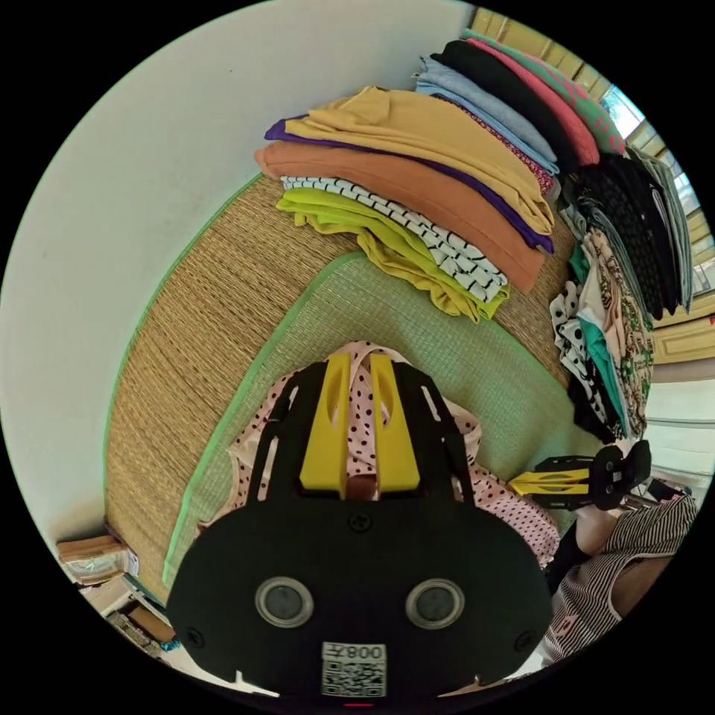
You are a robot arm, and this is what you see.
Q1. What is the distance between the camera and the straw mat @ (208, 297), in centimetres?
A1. I'd estimate 26.2cm.

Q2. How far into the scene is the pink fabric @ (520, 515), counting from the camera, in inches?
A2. About 9.9in from the camera.

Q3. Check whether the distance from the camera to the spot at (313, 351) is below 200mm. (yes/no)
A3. no

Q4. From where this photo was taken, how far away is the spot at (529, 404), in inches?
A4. Roughly 10.7in from the viewpoint.

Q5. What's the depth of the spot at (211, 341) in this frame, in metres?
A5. The depth is 0.260m.

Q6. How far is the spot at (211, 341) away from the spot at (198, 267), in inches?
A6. The distance is about 5.3in.

